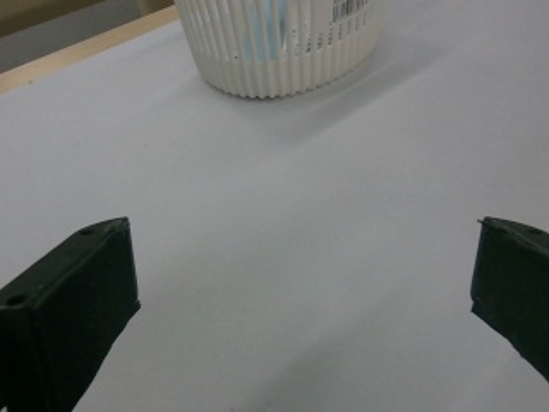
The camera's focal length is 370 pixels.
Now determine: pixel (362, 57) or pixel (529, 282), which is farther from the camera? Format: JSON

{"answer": "pixel (362, 57)"}

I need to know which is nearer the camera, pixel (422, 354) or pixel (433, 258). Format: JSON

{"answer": "pixel (422, 354)"}

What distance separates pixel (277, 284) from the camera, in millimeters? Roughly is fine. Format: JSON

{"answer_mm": 174}

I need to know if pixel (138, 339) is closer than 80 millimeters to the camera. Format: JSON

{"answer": false}

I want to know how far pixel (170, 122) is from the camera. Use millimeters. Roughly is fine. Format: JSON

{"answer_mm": 265}

